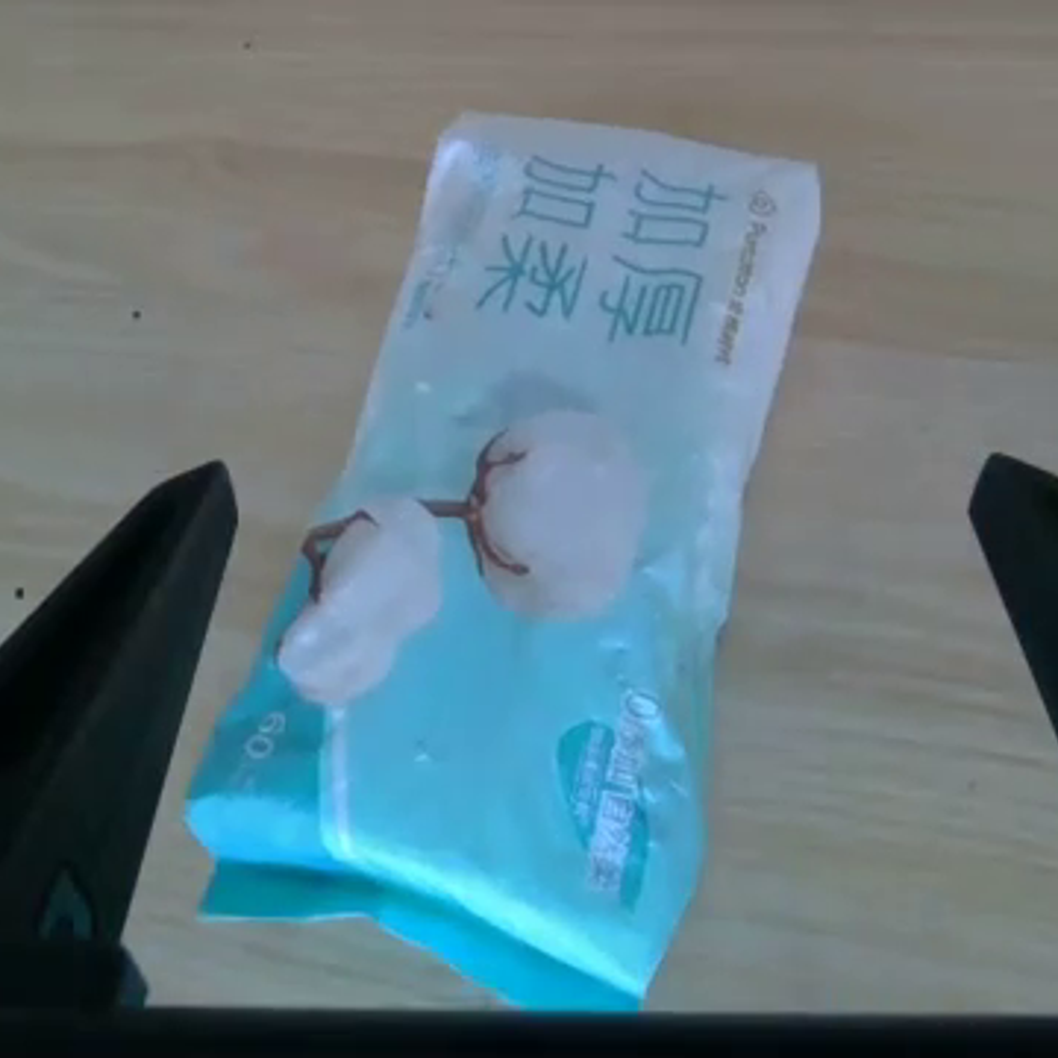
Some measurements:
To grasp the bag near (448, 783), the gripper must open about 9cm.
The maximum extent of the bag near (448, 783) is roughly 21cm.
